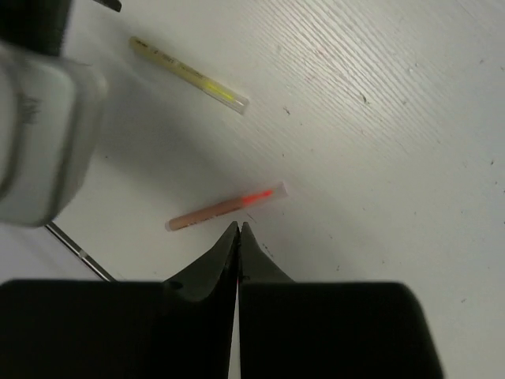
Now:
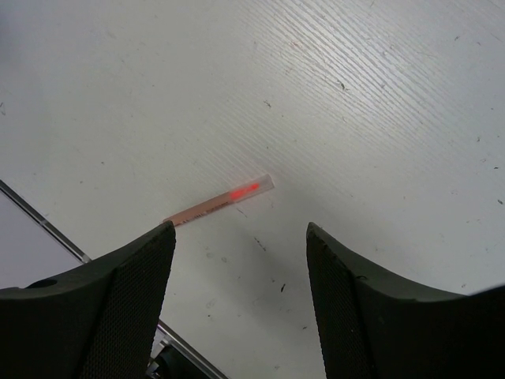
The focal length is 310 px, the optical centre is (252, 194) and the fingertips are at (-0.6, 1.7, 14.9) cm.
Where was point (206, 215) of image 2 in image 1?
[215, 218]
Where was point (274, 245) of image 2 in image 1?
[280, 252]
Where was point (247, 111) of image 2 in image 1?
[265, 116]
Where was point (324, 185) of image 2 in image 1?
[337, 197]
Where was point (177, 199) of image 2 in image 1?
[187, 200]
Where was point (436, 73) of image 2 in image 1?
[458, 95]
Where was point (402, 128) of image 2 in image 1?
[419, 146]
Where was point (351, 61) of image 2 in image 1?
[375, 75]
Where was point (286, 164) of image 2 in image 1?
[300, 173]
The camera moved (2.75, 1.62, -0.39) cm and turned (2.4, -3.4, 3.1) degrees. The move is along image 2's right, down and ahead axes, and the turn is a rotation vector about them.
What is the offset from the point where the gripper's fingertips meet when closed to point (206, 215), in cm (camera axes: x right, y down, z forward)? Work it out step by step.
Same point in image 1: (215, 218)
Lens distortion: small
Without the rotation = (215, 218) rotated by (-2.4, 3.4, -3.1) degrees = (235, 232)
Shift in x = 235 - 206 = 29 px
Pixels from centre = 235 - 252 = -17 px
Depth = (focal length * move right - pixels from centre * move ahead) / shift = (310 * 2.75 - (-17) * (-0.39)) / 29 = (852.5 - 6.63) / 29 = 845.87 / 29 = 29.2 cm
Right of the camera = (x - centre x) * depth / focal length = (206 - 252) * 29.2 / 310 = -4.3 cm
Down from the camera = (y - centre y) * depth / focal length = (215 - 194) * 29.2 / 310 = 2.0 cm
From the fingertips = (right, down, depth) - fingertips = (-4.3, 2.0, 29.2) - (-0.6, 1.7, 14.9) = (-3.7, 0.3, 14.3) cm
Between the fingers? no
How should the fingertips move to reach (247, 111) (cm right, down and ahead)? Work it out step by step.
Same point in image 1: (265, 116)
Lens distortion: small
Without the rotation = (265, 116) rotated by (-2.4, 3.4, -3.1) degrees = (279, 128)
Shift in x = 279 - 247 = 32 px
Pixels from centre = 279 - 252 = 27 px
Depth = (focal length * move right - pixels from centre * move ahead) / shift = (310 * 2.75 - 27 * (-0.39)) / 32 = (852.5 - (-10.53)) / 32 = 863.03 / 32 = 27.0 cm
Right of the camera = (x - centre x) * depth / focal length = (247 - 252) * 27.0 / 310 = -0.4 cm
Down from the camera = (y - centre y) * depth / focal length = (111 - 194) * 27.0 / 310 = -7.2 cm
From the fingertips = (right, down, depth) - fingertips = (-0.4, -7.2, 27.0) - (-0.6, 1.7, 14.9) = (0.2, -8.9, 12.1) cm
Between the fingers? no
